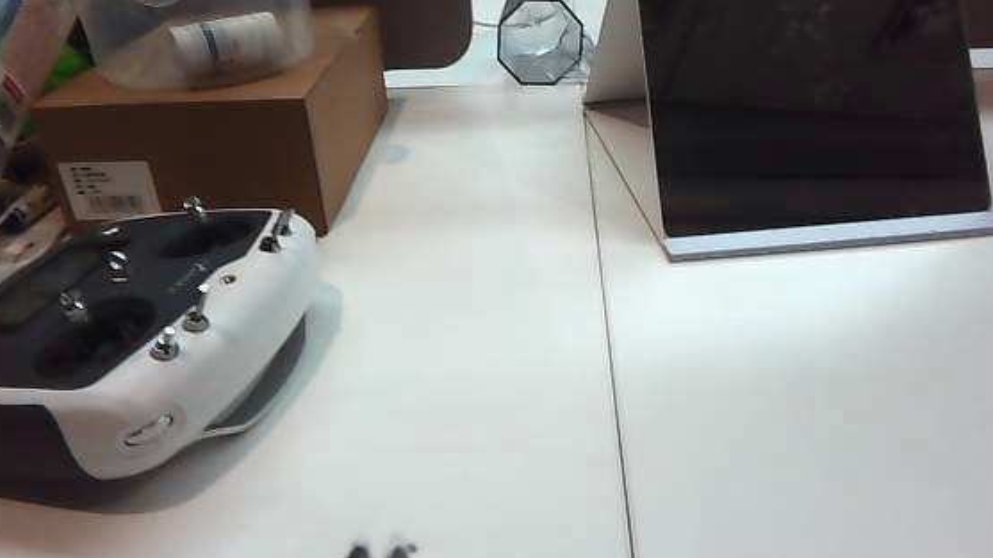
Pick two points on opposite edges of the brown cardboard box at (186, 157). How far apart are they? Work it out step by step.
Physical span ~ 26.7 cm
Opposite edges: (57, 192), (386, 103)
Span in pixels = sqrt((386 - 57)**2 + (192 - 103)**2) = 341 px
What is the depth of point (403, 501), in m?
0.32
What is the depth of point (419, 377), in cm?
38.4
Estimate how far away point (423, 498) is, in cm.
31.7
